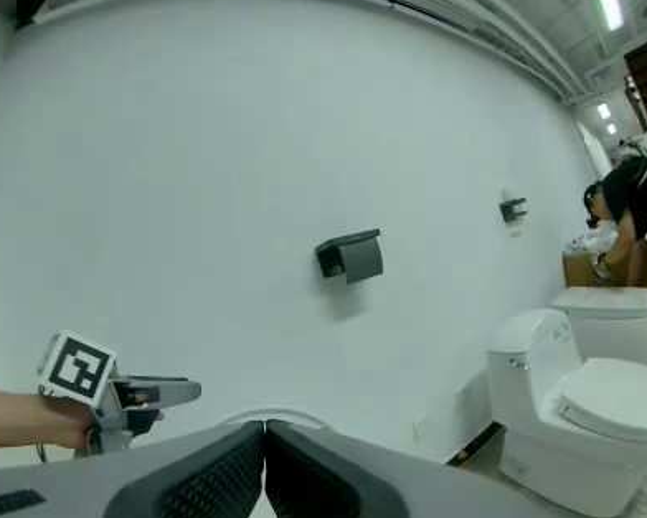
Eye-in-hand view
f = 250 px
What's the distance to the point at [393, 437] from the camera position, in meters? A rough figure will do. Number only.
0.76
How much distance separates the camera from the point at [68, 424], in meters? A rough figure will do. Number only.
0.14
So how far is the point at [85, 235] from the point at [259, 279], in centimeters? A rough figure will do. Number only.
53
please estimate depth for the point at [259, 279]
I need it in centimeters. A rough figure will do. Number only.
68
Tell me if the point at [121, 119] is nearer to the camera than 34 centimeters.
No.
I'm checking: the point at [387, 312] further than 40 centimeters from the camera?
Yes.
